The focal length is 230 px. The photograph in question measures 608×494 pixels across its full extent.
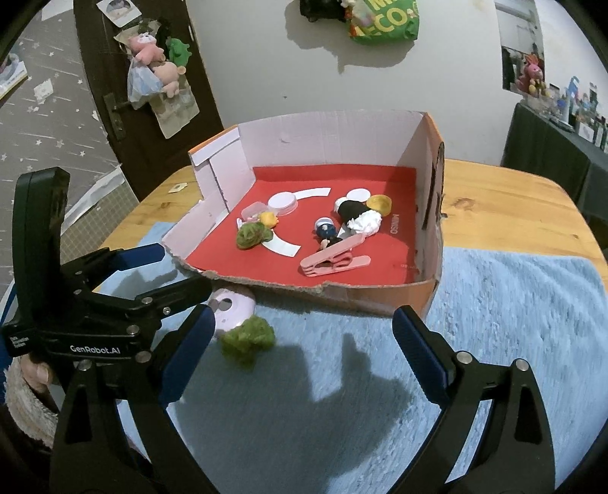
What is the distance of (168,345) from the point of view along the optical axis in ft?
0.23

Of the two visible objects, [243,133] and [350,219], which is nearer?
[350,219]

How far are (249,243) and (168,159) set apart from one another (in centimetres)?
122.2

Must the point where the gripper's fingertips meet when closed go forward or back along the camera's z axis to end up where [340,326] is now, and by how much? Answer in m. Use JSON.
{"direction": "forward", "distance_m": 0.052}

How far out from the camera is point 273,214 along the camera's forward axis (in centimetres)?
28.4

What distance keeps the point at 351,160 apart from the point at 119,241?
0.48m

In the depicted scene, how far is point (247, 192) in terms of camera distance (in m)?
0.38

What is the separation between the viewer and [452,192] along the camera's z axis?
0.932ft

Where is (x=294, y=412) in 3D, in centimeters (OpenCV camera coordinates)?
(-0.6, 12.2, 13.5)

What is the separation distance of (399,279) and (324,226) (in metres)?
0.10

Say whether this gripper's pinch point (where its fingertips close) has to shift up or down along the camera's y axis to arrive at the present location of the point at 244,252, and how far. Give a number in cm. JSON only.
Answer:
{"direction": "up", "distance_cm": 2.5}

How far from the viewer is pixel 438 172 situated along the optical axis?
0.505ft

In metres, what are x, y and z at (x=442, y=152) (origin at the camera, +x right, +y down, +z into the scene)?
(0.101, -0.065, 0.139)

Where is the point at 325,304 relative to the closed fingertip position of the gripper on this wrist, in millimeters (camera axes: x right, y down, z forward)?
(19, 15, 64)

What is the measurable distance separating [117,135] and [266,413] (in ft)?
4.15

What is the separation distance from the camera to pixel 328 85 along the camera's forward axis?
3.481ft

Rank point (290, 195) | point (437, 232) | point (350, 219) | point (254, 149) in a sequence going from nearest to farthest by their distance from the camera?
point (437, 232) < point (350, 219) < point (290, 195) < point (254, 149)

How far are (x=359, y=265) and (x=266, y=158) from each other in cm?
24.0

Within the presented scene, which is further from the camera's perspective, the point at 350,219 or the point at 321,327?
the point at 350,219

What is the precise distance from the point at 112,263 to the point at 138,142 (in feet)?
3.77

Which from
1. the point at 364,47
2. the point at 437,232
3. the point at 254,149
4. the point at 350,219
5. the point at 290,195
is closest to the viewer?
the point at 437,232

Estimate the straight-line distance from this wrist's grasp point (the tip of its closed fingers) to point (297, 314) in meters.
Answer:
0.07

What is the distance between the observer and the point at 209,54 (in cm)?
107.6

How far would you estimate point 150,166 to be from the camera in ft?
3.34

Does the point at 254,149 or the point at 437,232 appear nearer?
the point at 437,232

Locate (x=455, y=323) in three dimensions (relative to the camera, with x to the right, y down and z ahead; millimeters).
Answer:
(125, 66, 153)

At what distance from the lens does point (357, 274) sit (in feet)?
0.67
